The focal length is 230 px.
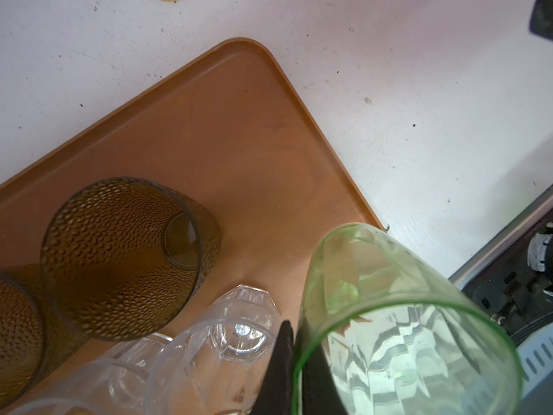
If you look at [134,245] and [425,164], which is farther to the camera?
[425,164]

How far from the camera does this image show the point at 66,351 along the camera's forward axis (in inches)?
6.32

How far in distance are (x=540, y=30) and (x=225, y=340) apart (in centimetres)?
27.2

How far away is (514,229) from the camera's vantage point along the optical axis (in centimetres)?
22.0

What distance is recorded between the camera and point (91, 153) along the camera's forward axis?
22.5 centimetres

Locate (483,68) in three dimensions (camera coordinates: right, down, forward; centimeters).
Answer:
(22.0, -13.8, 22.6)

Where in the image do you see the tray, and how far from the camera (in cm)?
[235, 144], 22.4 cm

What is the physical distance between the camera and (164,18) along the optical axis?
0.23m

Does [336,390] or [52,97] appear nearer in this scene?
[336,390]

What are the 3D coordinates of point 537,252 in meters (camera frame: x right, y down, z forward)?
(0.251, 0.041, 0.203)

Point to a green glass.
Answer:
[392, 323]

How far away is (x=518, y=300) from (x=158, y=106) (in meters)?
0.39

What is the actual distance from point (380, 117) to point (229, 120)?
0.15m

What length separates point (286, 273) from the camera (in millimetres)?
221

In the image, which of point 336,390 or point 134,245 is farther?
point 134,245

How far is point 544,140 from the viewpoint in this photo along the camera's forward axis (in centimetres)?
22.4

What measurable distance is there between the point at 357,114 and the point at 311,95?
0.05 m

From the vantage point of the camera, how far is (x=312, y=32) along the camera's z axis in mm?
228

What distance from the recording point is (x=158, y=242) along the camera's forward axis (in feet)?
0.69
